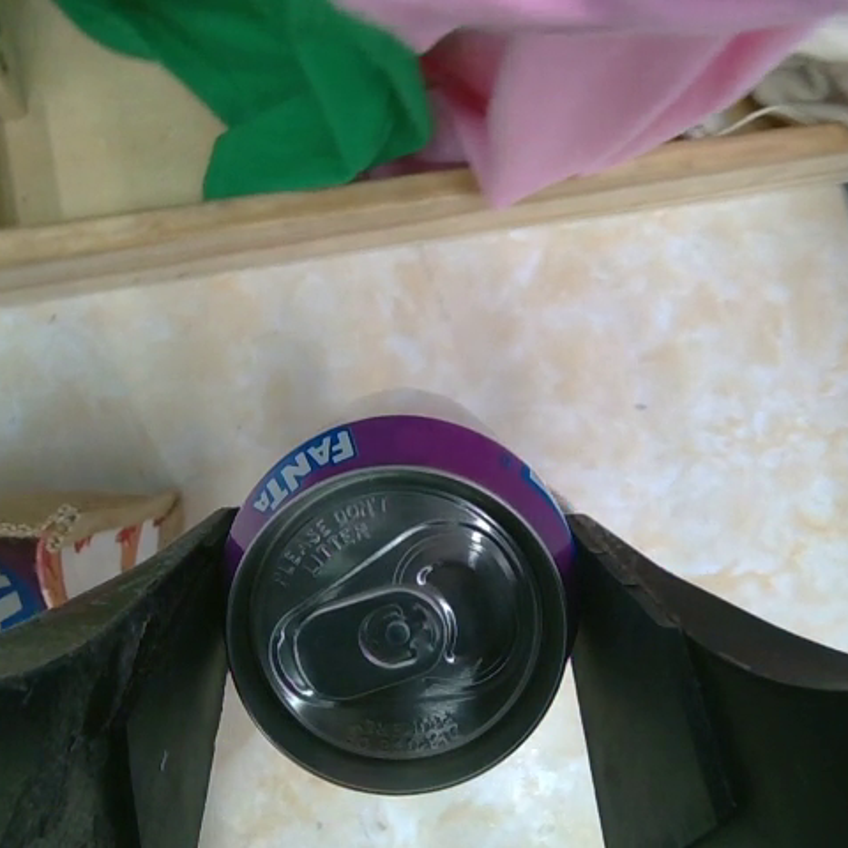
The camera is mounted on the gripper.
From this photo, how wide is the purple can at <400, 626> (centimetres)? Around 6.2 cm across.
